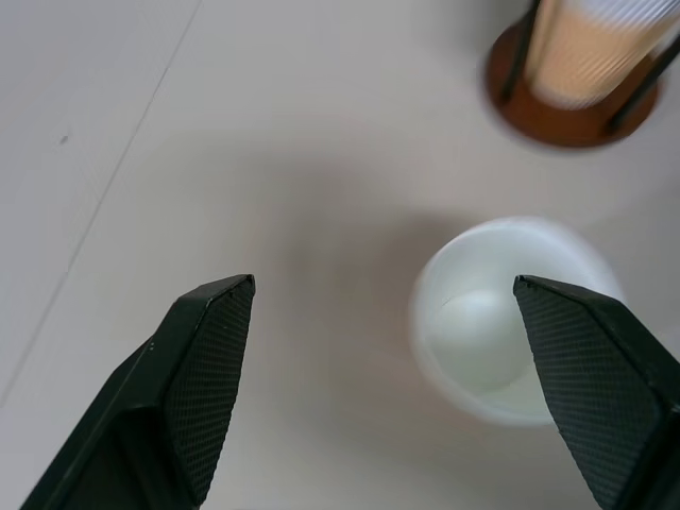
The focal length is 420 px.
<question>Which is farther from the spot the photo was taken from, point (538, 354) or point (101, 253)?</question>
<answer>point (101, 253)</answer>
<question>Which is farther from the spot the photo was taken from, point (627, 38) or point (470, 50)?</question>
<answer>point (470, 50)</answer>
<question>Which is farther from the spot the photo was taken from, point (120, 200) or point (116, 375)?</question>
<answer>point (120, 200)</answer>
